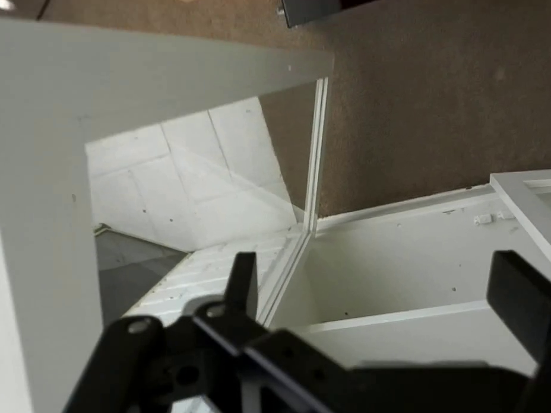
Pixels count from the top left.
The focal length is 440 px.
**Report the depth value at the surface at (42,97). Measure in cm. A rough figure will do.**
The depth is 18 cm.

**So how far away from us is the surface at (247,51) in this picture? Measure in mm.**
I'd say 435 mm.

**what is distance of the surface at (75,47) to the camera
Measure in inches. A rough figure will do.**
Roughly 8 in.

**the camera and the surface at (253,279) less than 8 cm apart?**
no

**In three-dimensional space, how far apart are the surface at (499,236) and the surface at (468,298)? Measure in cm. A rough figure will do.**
Around 20 cm.

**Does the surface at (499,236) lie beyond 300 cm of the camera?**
no

